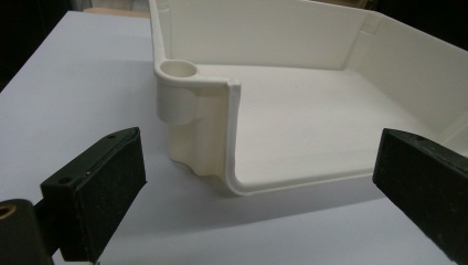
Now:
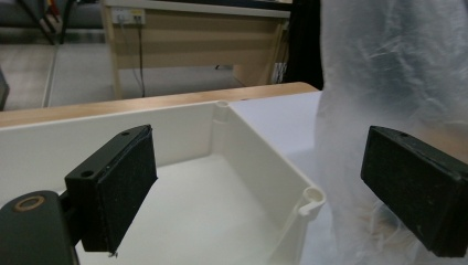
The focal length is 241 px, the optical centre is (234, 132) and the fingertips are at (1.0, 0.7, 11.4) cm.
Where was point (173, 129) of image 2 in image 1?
[316, 29]
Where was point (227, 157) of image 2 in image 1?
[365, 72]
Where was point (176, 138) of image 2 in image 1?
[316, 41]
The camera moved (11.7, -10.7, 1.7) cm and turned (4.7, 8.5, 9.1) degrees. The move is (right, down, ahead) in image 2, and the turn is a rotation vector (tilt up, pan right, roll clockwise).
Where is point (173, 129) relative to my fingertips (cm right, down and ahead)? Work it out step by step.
In image 1: (316, 29)
Lens distortion: small
Without the rotation = (316, 29) rotated by (-4.7, -8.5, -9.1) degrees = (262, 46)
Disparity in x = 262 - 173 = 89 px
Pixels from centre = 262 - 234 = 28 px
Depth = (focal length * move right - pixels from centre * move ahead) / disparity = (241 * 11.7 - 28 * 1.7) / 89 = (2819.7 - 47.6) / 89 = 2772.1 / 89 = 31.1 cm
Right of the camera = (x - centre x) * depth / focal length = (173 - 234) * 31.1 / 241 = -7.9 cm
Down from the camera = (y - centre y) * depth / focal length = (129 - 132) * 31.1 / 241 = -0.4 cm
Offset = (right, down, depth) - fingertips = (-7.9, -0.4, 31.1) - (1.0, 0.7, 11.4) = (-8.9, -1.1, 19.7) cm
Would the fingertips close on that exact spot? no
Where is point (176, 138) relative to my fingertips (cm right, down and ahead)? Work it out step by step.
In image 1: (316, 41)
Lens distortion: small
Without the rotation = (316, 41) rotated by (-4.7, -8.5, -9.1) degrees = (263, 57)
Disparity in x = 263 - 176 = 87 px
Pixels from centre = 263 - 234 = 29 px
Depth = (focal length * move right - pixels from centre * move ahead) / disparity = (241 * 11.7 - 29 * 1.7) / 87 = (2819.7 - 49.3) / 87 = 2770.4 / 87 = 31.8 cm
Right of the camera = (x - centre x) * depth / focal length = (176 - 234) * 31.8 / 241 = -7.7 cm
Down from the camera = (y - centre y) * depth / focal length = (138 - 132) * 31.8 / 241 = 0.8 cm
Offset = (right, down, depth) - fingertips = (-7.7, 0.8, 31.8) - (1.0, 0.7, 11.4) = (-8.7, 0.1, 20.4) cm
Would the fingertips close on that exact spot? no
